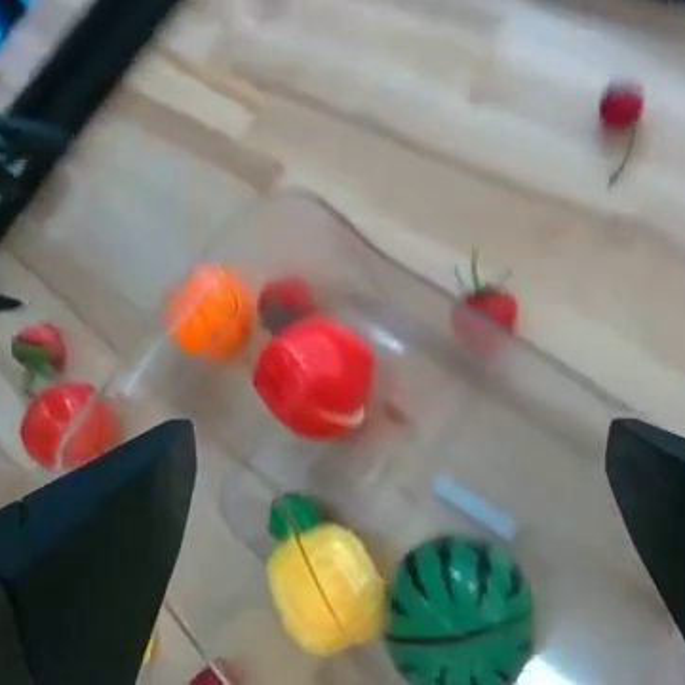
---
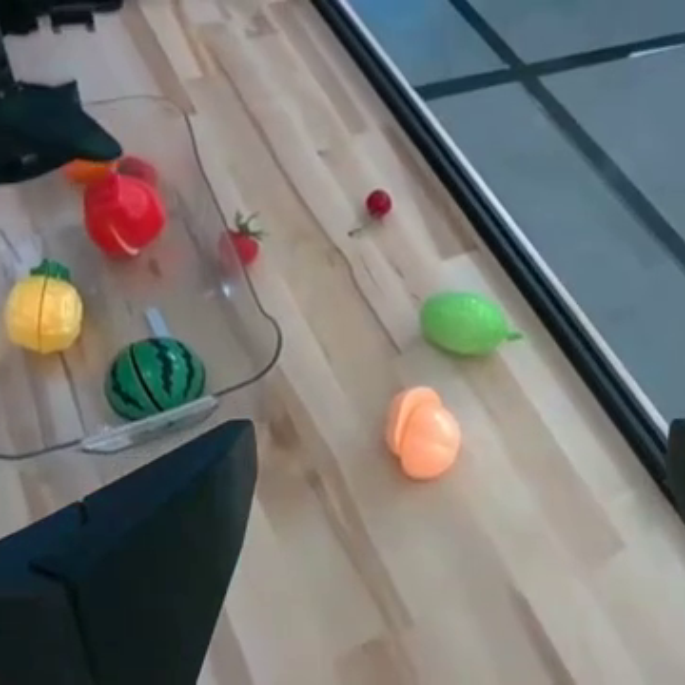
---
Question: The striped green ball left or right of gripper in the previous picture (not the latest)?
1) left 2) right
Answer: 2

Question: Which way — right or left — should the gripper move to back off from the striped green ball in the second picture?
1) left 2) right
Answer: 2

